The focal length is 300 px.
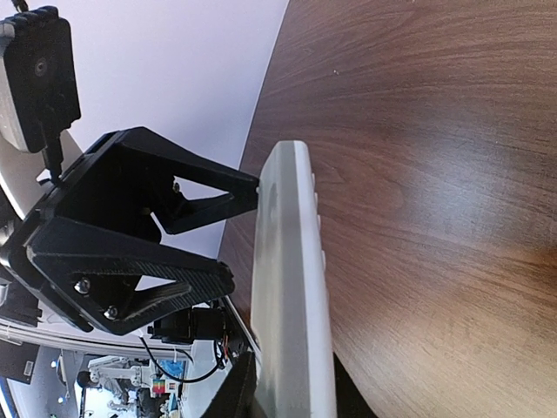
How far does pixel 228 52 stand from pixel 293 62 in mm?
208

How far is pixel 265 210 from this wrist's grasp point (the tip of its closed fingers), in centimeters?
5.7

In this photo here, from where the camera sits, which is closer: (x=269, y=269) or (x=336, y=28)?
(x=269, y=269)

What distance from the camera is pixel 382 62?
0.924 feet

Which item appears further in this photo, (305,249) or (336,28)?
(336,28)

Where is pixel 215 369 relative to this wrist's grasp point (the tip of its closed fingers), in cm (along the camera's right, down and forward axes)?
(-13.2, 25.9, 41.0)

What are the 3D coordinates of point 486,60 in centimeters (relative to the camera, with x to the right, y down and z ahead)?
(15.9, -11.5, 17.3)

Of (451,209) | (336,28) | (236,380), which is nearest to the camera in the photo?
(236,380)

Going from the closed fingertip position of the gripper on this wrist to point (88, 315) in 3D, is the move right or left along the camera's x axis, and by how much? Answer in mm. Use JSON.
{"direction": "left", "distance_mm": 91}

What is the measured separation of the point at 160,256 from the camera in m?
0.09

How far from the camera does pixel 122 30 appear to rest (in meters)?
0.49

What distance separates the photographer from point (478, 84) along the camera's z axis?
7.09 inches

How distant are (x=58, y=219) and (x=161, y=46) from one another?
1.953 ft

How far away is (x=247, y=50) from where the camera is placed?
24.31 inches

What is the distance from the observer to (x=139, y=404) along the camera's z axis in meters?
2.61

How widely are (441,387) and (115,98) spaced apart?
69.1cm

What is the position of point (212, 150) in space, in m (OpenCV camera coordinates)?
(-0.157, -0.128, 0.643)

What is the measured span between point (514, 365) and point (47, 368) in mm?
4359

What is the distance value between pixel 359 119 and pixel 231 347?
417 mm

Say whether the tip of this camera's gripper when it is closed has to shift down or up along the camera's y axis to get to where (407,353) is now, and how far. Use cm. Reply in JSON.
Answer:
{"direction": "down", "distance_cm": 6.0}

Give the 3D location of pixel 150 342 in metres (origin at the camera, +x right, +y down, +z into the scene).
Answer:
(-0.357, 0.367, 0.689)

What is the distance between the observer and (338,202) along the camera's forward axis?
0.31 meters

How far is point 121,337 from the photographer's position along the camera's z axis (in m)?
0.65

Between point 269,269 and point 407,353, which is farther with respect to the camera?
point 407,353

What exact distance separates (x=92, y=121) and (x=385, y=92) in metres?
0.56

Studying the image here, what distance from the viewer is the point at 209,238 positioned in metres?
0.68

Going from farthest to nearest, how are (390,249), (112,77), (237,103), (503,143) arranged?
(237,103) → (112,77) → (390,249) → (503,143)
